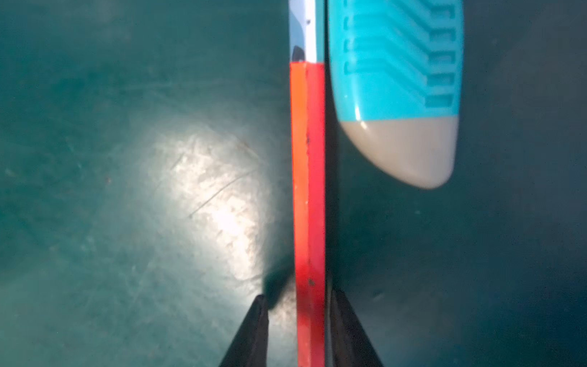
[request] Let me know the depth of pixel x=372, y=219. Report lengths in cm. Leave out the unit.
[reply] 8.7
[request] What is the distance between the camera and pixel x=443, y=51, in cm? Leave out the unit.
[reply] 6.4
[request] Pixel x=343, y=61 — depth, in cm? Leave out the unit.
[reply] 6.6
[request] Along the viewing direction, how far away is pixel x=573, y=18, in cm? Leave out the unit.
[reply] 6.7
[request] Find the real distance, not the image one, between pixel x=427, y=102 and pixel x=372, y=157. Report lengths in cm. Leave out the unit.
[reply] 2.0
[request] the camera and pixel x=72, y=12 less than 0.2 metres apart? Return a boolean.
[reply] true
